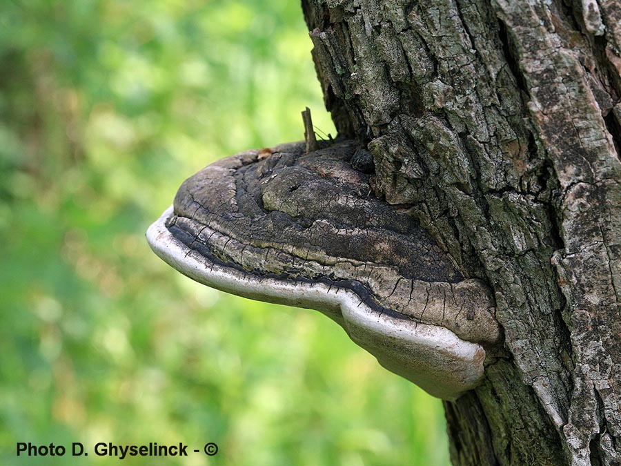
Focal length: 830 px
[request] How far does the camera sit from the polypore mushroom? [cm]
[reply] 35.3 centimetres
